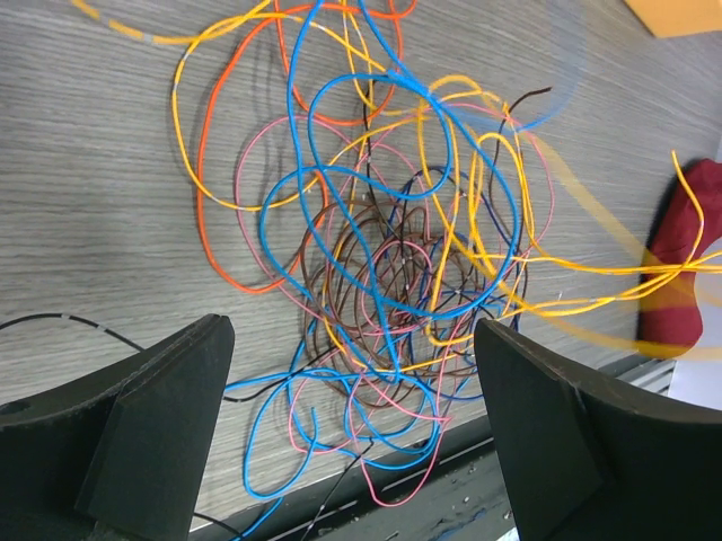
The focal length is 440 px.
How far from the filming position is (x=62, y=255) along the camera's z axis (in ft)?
0.526

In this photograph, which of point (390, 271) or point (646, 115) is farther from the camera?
point (646, 115)

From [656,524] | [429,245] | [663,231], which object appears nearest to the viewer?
[656,524]

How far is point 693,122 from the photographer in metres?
0.509

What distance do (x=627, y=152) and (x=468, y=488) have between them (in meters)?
0.347

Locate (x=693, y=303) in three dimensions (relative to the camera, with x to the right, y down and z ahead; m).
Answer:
(0.403, 0.038, 0.534)

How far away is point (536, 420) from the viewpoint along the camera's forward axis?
9.7 centimetres

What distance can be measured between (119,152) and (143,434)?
11.9 cm

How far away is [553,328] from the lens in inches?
16.06

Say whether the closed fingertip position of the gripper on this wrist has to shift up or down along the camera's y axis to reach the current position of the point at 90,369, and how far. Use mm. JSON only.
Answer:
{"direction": "down", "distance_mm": 20}

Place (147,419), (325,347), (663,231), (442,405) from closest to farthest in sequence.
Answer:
(147,419) < (325,347) < (442,405) < (663,231)

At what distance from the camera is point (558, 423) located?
0.087m

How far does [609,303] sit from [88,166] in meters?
0.490

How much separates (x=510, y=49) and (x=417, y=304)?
17.7 centimetres

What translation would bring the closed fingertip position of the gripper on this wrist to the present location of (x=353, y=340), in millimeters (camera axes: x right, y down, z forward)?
(-1, 19, 95)

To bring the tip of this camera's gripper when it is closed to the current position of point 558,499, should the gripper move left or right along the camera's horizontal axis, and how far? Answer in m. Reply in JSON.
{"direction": "right", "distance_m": 0.042}

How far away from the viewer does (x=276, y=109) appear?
0.651ft

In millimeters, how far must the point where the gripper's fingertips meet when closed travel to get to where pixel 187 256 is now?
85

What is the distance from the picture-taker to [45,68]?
0.146 m

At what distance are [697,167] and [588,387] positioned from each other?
0.574 metres

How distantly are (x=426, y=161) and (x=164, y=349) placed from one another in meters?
0.197

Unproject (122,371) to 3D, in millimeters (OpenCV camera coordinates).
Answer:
(-50, 21, 92)

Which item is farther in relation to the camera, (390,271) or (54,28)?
(390,271)

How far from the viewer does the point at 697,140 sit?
0.530 meters

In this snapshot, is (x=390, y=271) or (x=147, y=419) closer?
(x=147, y=419)

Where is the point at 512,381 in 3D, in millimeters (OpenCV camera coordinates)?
(38, 28, 112)

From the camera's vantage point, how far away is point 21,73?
143 millimetres
